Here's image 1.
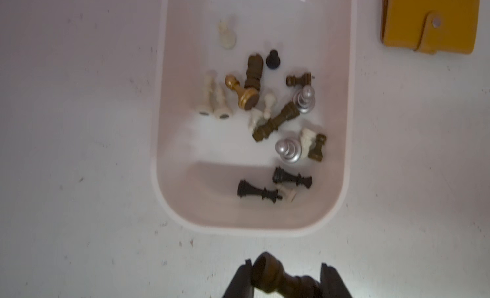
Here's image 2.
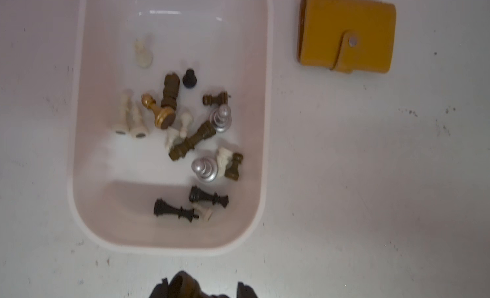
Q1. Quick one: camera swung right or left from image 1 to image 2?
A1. right

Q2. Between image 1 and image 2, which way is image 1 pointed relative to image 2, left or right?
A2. left

